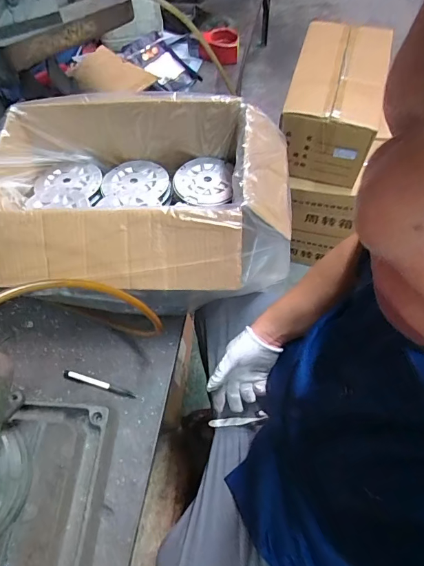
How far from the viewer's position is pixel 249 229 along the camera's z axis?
59.7 cm

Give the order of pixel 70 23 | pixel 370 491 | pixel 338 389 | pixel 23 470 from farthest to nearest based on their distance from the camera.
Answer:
pixel 70 23 > pixel 23 470 > pixel 338 389 > pixel 370 491

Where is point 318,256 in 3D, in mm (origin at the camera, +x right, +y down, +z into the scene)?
(401, -100, 1471)

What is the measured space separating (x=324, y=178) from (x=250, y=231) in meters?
0.64

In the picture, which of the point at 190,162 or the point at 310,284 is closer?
the point at 310,284

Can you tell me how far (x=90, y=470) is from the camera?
591 millimetres

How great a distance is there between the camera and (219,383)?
613mm

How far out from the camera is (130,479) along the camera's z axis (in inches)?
24.23

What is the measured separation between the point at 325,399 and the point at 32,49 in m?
0.76

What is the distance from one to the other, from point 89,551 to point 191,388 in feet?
2.67

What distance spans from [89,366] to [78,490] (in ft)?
0.67

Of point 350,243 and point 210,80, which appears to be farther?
point 210,80

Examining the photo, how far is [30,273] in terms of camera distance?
62.6cm

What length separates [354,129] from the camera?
3.193 ft

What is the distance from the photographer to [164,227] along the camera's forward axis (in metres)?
0.60

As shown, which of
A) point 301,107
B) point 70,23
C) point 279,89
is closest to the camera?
point 70,23

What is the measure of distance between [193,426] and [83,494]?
619 millimetres

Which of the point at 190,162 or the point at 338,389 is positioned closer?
the point at 338,389

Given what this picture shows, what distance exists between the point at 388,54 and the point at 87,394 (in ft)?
3.64

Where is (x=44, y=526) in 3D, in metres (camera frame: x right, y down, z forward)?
(-0.229, 0.333, 0.533)

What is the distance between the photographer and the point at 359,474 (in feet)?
0.88

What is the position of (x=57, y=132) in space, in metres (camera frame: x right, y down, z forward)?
(-0.299, -0.291, 0.753)

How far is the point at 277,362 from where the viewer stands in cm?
63.4
